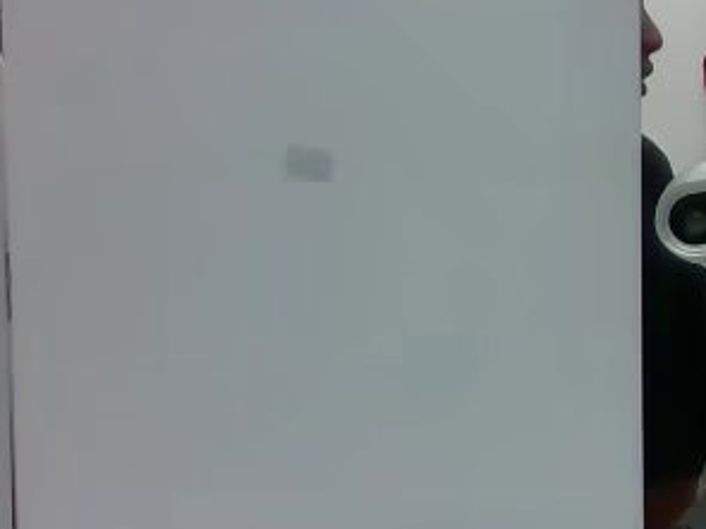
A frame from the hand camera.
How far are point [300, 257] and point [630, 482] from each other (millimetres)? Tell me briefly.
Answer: The distance separating point [300, 257] and point [630, 482] is roughly 223 millimetres.
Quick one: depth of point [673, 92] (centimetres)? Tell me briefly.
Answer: The z-distance from the camera to point [673, 92] is 181.7 centimetres.
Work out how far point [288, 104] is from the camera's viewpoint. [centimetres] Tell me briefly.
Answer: Along the camera's viewing axis, point [288, 104] is 81.6 centimetres out.
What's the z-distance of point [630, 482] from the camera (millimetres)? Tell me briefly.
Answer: The camera is separated from point [630, 482] by 800 millimetres.
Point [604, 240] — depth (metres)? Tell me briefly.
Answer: The distance between the lens and point [604, 240] is 0.790 metres.
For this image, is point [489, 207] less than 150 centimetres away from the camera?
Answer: yes
